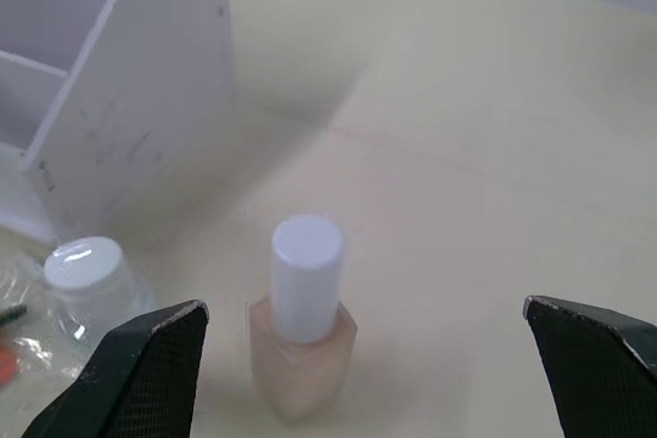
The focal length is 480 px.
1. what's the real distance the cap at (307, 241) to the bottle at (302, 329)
0.034 m
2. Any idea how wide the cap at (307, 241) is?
0.021 m
